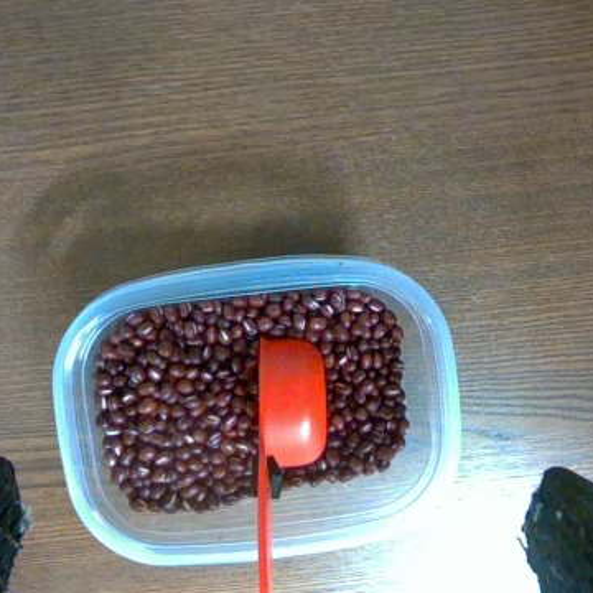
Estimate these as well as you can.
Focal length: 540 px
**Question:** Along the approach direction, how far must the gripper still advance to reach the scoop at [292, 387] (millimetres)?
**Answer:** around 112 mm

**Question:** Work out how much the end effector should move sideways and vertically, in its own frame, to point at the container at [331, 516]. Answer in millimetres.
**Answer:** 21 mm to the right and 108 mm down

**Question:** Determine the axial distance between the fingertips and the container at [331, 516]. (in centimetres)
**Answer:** around 9.5 cm

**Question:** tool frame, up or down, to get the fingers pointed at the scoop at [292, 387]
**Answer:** down

